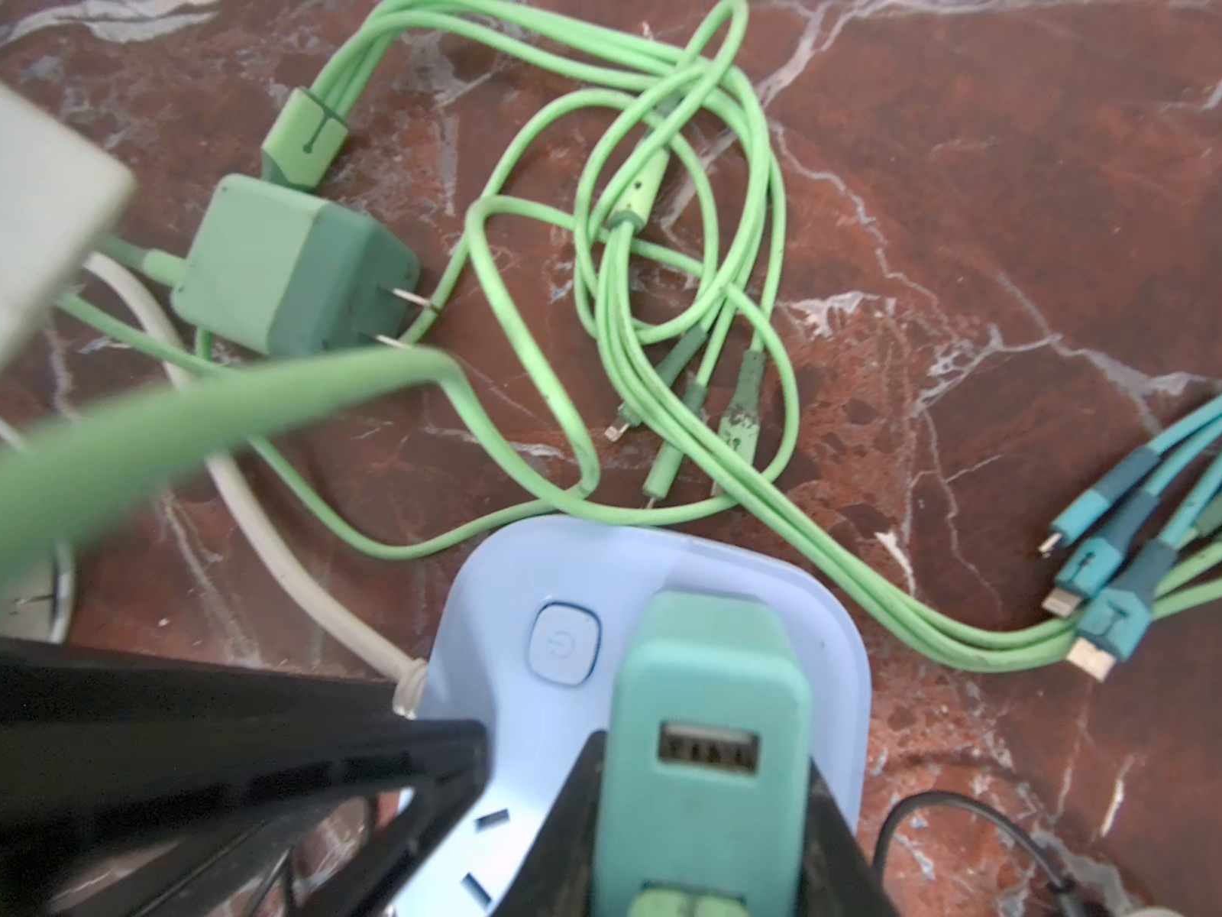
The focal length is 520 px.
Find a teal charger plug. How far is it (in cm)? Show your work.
Location: (707, 762)
Endpoints: (606, 751), (809, 771)
Span in pixels = √((809 - 606)² + (771 - 751)²) = 204 px
Real span ≈ 2.6 cm
Depth = focal length · real span / span in pixels = 520 · 2.6 / 204 = 6.6 cm
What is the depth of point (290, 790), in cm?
7.8
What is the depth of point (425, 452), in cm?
15.3
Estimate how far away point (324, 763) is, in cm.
8.3
